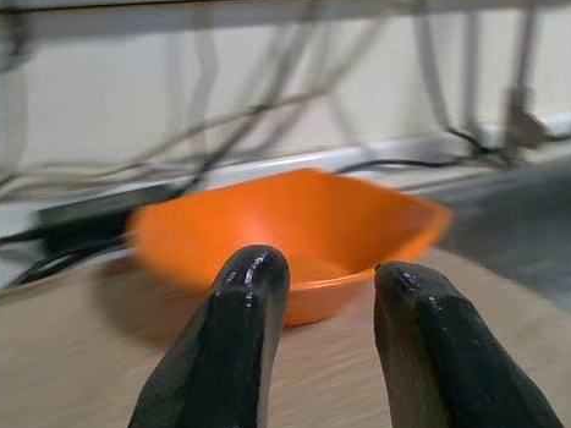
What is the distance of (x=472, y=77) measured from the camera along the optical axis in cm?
59.5

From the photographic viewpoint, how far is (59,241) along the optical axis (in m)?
0.414

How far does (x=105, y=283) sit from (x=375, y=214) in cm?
20.4

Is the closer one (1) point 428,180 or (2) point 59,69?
(2) point 59,69

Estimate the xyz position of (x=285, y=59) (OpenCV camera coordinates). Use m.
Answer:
(0.000, -0.156, 0.506)

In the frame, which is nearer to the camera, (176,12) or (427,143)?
(176,12)

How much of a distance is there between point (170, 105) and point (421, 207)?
0.901ft

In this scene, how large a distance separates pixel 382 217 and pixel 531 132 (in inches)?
10.96

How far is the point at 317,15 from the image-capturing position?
50.5 cm

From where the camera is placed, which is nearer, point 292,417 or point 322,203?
point 292,417

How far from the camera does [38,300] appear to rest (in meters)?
0.338

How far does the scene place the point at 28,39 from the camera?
1.403 ft

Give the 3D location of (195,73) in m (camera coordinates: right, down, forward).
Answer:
(-0.088, -0.135, 0.482)

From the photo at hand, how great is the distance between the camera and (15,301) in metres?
0.334

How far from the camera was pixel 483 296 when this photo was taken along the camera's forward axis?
30.3 cm

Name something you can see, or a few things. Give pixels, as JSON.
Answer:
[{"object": "bowl", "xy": [295, 224]}]

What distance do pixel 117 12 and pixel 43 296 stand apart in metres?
0.260

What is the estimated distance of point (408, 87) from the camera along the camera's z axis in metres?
0.570
